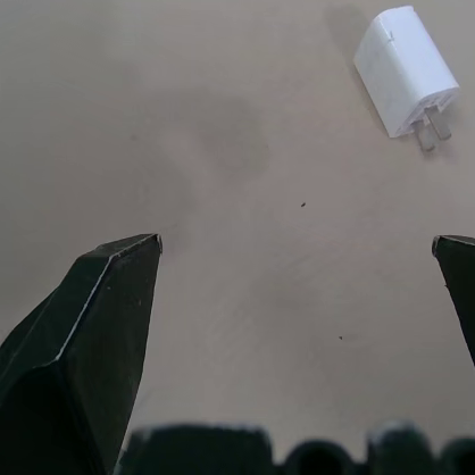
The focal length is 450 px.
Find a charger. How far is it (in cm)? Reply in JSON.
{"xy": [405, 71], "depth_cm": 17.4}
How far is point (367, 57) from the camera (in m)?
0.192
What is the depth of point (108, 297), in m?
0.070
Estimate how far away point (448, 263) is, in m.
0.097
